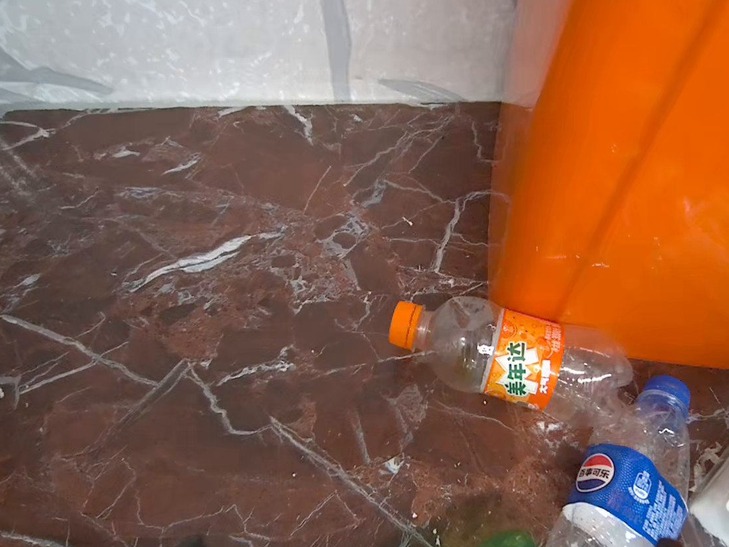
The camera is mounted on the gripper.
<question>Which direction, right or left, would you tug the orange-label bottle at 528,344 to get it nearer the middle of the image?</question>
<answer>left</answer>
<question>Should I advise someone starting from the blue cap at 660,383 to search to the right in the image for the orange-label bottle at 528,344?</question>
<answer>no</answer>
<question>Splitting the image down the middle and listing items per half, on which half's list, right or left, does the blue cap at 660,383 not appear?</question>
<answer>left</answer>
